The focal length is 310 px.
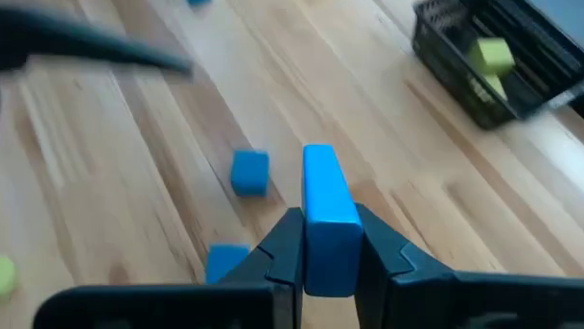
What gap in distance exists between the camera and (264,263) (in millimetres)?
67

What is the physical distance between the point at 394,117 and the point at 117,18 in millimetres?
337

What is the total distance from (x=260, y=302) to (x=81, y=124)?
13.66 inches

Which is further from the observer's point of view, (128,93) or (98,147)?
(128,93)

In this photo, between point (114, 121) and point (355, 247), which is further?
point (114, 121)

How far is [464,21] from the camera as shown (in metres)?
0.36

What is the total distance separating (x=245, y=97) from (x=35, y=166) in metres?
0.21

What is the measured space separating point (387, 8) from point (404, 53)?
0.07 m

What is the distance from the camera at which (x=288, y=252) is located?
0.07m

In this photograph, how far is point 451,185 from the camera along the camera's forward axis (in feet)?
0.98

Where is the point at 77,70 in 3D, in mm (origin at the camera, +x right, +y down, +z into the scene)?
(-231, -101, 334)

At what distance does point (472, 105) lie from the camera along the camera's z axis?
12.50 inches

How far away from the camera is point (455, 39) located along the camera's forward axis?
0.36m

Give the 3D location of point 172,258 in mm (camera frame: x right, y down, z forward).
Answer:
(-102, 80, 263)

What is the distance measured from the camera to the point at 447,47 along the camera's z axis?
1.016 feet

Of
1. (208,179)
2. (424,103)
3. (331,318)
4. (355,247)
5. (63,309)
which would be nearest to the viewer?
(63,309)

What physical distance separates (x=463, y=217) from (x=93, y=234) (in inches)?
13.10

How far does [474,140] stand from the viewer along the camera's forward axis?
31.7 centimetres

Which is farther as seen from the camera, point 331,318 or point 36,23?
point 331,318

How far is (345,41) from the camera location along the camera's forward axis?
0.36 m

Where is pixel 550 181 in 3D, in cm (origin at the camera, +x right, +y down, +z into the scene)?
(25.5, 1.7, 30.2)

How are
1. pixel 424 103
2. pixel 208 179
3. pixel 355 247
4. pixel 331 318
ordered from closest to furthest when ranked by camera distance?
pixel 355 247 < pixel 331 318 < pixel 208 179 < pixel 424 103

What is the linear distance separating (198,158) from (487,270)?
0.919 feet
